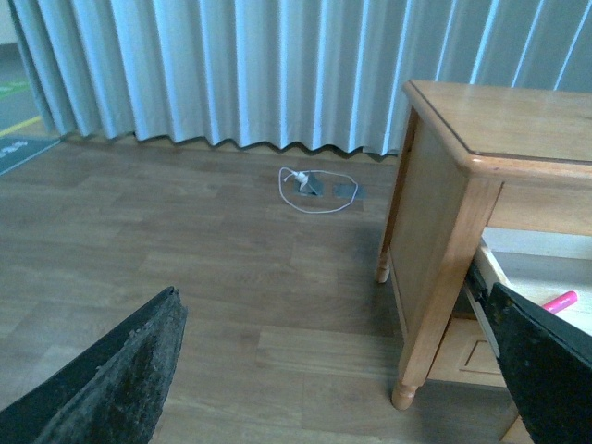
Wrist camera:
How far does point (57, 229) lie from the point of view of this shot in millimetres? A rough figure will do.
Around 1147 mm
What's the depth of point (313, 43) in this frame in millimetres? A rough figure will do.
Around 1501 mm
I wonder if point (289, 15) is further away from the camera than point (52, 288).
Yep
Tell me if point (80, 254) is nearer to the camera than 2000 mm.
Yep
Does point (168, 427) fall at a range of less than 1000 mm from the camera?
Yep
